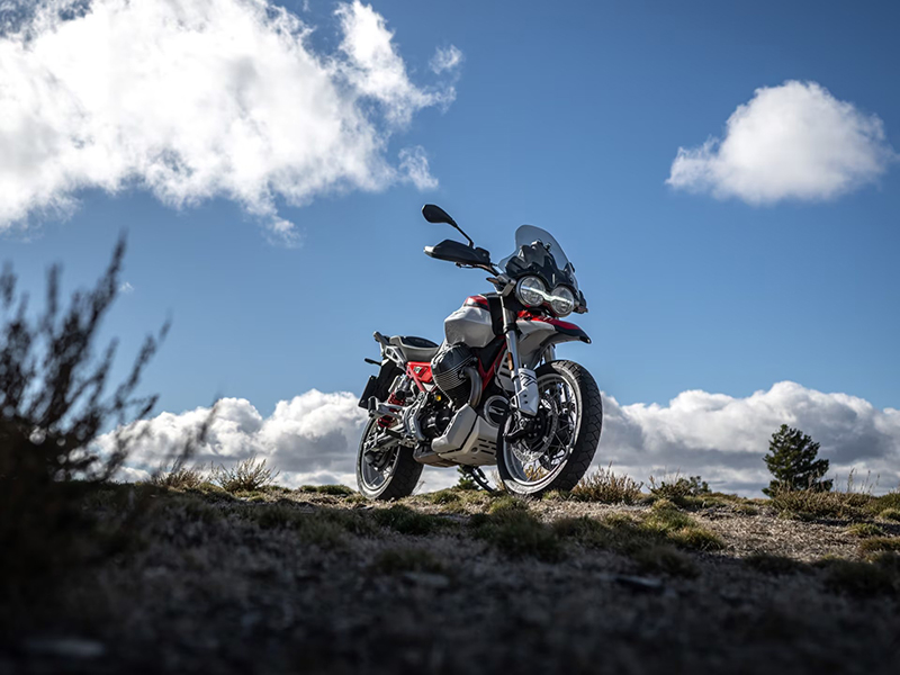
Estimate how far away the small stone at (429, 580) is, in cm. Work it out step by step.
Opposite edges: (403, 576), (449, 582)
True size ≈ 22.8 cm
Size in pixels = √((449 − 403)² + (582 − 576)²) = 46 px
Focal length ≈ 680 px
Distance = focal length × true size / size in pixels = 680 × 22.8 / 46 = 337.0 cm
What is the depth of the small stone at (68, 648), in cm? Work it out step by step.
Opposite edges: (24, 644), (104, 651)
True size ≈ 26.5 cm
Size in pixels = √((104 − 24)² + (651 − 644)²) = 80 px
Distance = focal length × true size / size in pixels = 680 × 26.5 / 80 = 225.2 cm
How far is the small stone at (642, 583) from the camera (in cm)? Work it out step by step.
Opposite edges: (614, 579), (663, 587)
True size ≈ 26.1 cm
Size in pixels = √((663 − 614)² + (587 − 579)²) = 50 px
Distance = focal length × true size / size in pixels = 680 × 26.1 / 50 = 355.0 cm
